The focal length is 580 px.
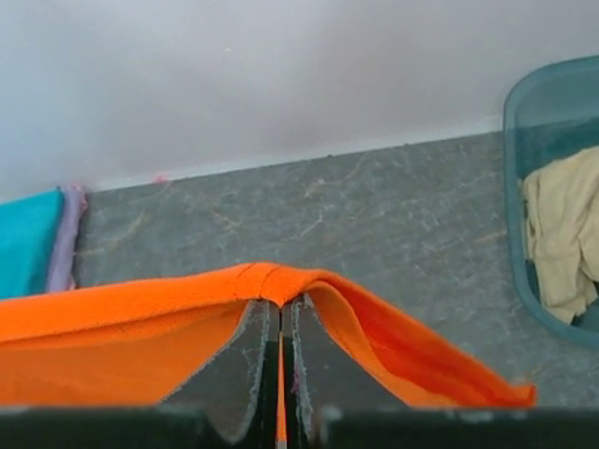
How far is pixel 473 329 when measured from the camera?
0.62m

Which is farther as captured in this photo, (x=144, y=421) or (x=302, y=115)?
(x=302, y=115)

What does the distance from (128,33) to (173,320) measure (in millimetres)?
608

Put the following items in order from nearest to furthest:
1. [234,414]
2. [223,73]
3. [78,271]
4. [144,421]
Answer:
[144,421], [234,414], [223,73], [78,271]

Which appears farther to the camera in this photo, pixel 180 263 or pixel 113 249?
pixel 113 249

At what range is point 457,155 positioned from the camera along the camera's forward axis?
0.76 m

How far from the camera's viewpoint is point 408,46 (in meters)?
0.68

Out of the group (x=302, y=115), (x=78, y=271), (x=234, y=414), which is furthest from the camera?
(x=78, y=271)

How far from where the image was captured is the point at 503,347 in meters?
0.60

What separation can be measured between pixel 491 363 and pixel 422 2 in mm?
391

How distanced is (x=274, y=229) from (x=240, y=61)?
22.1 centimetres

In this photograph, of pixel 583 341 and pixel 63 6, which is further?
pixel 63 6

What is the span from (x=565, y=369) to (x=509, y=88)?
1.132 ft

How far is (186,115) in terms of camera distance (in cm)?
79.8

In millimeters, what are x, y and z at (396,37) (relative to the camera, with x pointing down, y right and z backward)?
(-216, 112, -672)

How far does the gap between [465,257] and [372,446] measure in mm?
666

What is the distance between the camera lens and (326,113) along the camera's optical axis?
777 millimetres

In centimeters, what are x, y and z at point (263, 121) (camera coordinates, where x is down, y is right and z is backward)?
(-14.2, -4.9, -79.6)

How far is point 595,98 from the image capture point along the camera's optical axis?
0.68m

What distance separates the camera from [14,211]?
0.86 metres

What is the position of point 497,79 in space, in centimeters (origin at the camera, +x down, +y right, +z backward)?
(-17.8, 24.2, -71.2)

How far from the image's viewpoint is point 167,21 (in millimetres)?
673

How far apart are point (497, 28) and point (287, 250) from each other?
1.186 ft
